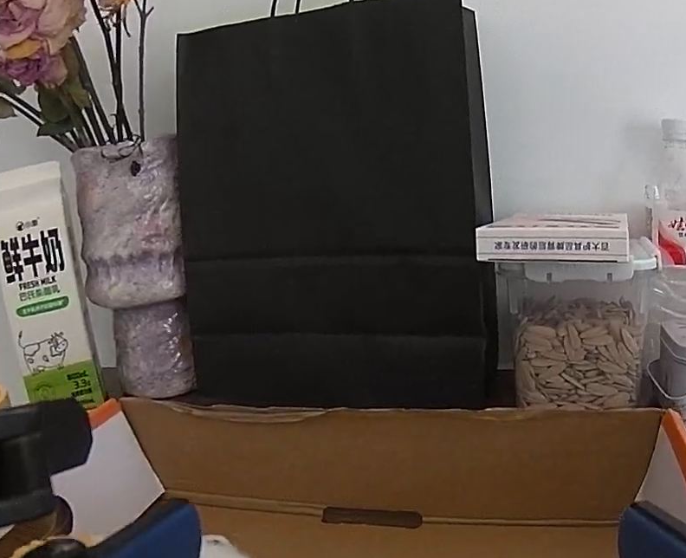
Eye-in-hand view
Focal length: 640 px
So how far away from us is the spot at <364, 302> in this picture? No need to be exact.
Somewhere near 50 centimeters.
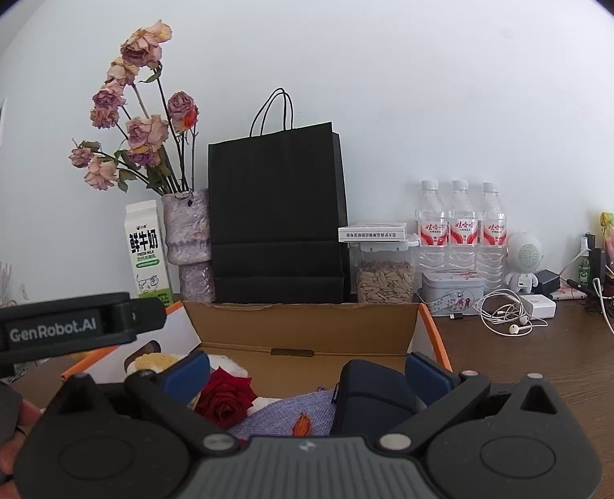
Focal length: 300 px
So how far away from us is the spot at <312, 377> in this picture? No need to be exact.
Somewhere near 32 centimeters.
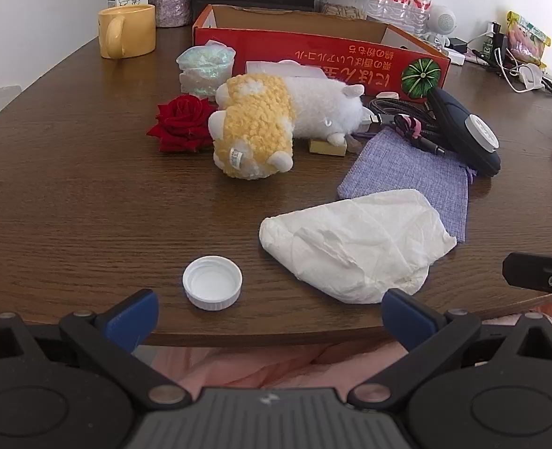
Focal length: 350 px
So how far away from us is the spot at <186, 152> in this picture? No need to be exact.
Somewhere near 28 centimeters.
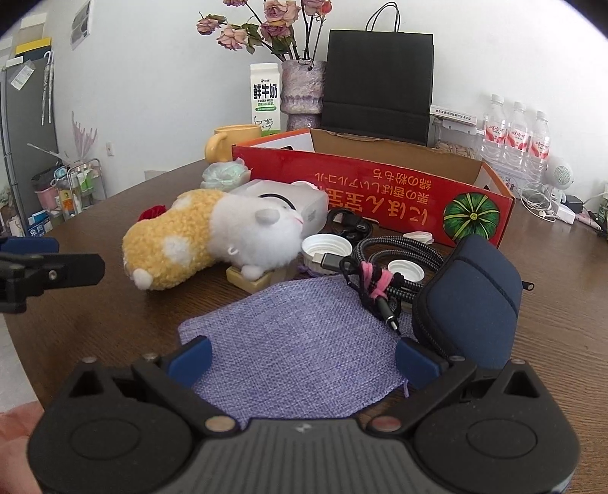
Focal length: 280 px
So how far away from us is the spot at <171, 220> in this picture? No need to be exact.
Somewhere near 19 centimeters.
